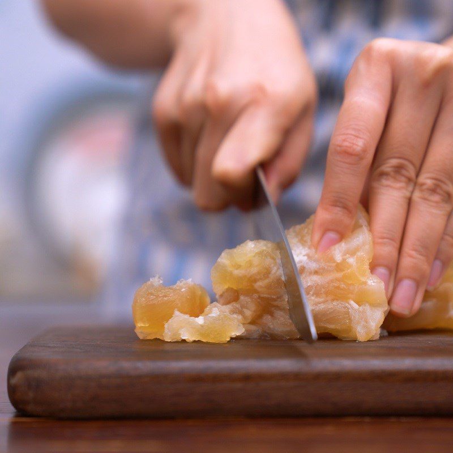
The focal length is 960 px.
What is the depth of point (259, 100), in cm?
48.9
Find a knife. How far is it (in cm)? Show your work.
Position in the image: (287, 260)
Opposite edges: (257, 168), (311, 341)
Size in pixels = √((311 − 257)² + (341 − 168)²) = 181 px
Physical size ≈ 7.2 cm
Depth = focal length × physical size / size in pixels = 960 × 7.2 / 181 = 38.2 cm
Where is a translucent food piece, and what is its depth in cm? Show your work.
Position in the image: (266, 293)
Opposite edges: (134, 315), (375, 277)
Size in pixels = √((375 − 134)² + (315 − 277)²) = 244 px
Physical size ≈ 10.1 cm
Depth = focal length × physical size / size in pixels = 960 × 10.1 / 244 = 39.7 cm
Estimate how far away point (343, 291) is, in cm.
39.5
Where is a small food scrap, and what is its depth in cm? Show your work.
Position in the image: (165, 305)
Opposite edges: (133, 318), (205, 289)
Size in pixels = √((205 − 133)² + (318 − 289)²) = 78 px
Physical size ≈ 3.1 cm
Depth = focal length × physical size / size in pixels = 960 × 3.1 / 78 = 38.2 cm
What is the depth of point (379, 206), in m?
0.418
